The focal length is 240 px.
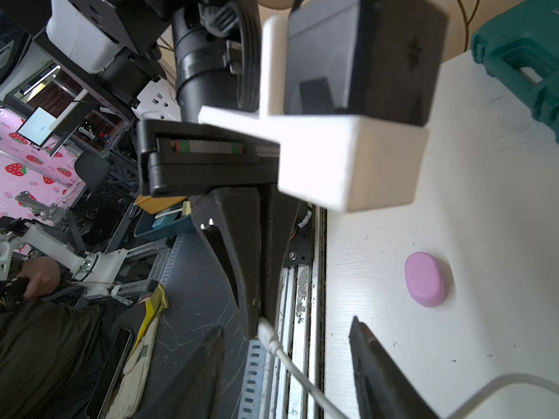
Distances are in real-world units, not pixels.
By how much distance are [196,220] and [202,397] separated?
8.1 centimetres

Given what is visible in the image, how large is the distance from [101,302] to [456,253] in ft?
3.42

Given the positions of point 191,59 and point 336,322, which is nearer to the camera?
point 191,59

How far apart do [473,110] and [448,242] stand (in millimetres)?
213

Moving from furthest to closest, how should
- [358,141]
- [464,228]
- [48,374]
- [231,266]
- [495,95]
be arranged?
[48,374]
[495,95]
[464,228]
[231,266]
[358,141]

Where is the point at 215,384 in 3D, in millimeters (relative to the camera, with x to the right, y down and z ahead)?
(-24, 61, 90)

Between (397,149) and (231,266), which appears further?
(231,266)

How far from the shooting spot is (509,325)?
232 mm

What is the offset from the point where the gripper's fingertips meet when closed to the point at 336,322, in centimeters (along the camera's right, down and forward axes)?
(7.9, 10.0, 23.8)

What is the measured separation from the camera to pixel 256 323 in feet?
0.44

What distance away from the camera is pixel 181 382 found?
6.9 centimetres

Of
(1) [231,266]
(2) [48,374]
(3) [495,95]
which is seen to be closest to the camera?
(1) [231,266]

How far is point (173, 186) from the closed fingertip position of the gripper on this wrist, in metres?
0.08

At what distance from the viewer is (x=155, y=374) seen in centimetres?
50.4

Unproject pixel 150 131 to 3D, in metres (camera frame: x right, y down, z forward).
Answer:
(-0.058, -0.033, 0.106)

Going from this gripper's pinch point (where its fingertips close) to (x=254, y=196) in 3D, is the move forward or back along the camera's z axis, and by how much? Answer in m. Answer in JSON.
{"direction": "forward", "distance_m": 0.032}

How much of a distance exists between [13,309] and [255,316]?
97.1 centimetres

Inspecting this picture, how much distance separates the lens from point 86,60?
26.0 cm

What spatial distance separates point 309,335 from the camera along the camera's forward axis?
13.98 inches

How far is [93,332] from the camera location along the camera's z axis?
778 millimetres

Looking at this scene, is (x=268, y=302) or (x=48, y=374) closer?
(x=268, y=302)

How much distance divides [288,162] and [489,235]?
0.33 meters

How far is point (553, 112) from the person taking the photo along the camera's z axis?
0.26 meters

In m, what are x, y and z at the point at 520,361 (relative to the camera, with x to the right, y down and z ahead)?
(0.226, 0.134, 0.218)

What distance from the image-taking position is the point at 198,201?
131 mm

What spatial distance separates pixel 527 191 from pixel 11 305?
3.870 feet

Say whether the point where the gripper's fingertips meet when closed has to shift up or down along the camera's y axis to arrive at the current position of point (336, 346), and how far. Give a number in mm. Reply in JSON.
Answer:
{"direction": "down", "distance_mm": 124}
